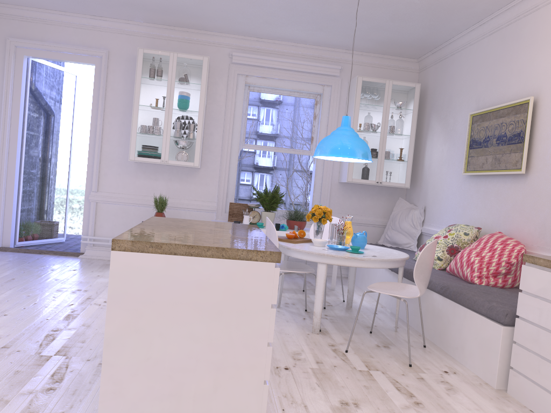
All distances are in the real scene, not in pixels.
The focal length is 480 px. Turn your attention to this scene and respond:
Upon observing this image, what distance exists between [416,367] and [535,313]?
84 centimetres

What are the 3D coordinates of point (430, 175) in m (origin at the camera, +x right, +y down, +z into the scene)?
(1.86, -0.38, 5.72)

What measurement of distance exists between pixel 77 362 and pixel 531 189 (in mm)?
3557

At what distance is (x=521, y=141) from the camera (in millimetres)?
3950

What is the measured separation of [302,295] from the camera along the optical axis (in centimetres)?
496

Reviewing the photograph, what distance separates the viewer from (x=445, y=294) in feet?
11.7

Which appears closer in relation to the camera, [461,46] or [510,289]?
[510,289]

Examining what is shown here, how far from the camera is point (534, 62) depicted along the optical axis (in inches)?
157

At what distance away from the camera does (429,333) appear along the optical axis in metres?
3.81

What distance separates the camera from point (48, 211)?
6.53 meters

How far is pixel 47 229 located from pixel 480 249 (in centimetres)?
549

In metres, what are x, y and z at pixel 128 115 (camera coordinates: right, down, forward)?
(-1.82, -1.12, 5.91)

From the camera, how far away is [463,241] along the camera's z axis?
4338mm

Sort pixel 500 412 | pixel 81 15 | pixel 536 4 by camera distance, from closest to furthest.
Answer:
pixel 500 412 → pixel 536 4 → pixel 81 15

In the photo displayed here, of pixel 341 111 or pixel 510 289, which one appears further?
pixel 341 111

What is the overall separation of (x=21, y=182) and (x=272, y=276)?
17.2 ft

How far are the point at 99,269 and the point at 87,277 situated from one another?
423 millimetres

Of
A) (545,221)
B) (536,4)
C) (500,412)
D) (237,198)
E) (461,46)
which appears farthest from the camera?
(237,198)

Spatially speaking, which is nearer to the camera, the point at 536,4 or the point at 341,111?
the point at 536,4

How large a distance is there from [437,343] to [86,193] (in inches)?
174

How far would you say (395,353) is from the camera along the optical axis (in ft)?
11.1

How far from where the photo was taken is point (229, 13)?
17.1ft

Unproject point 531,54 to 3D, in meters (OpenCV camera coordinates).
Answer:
(2.16, -1.28, 4.03)
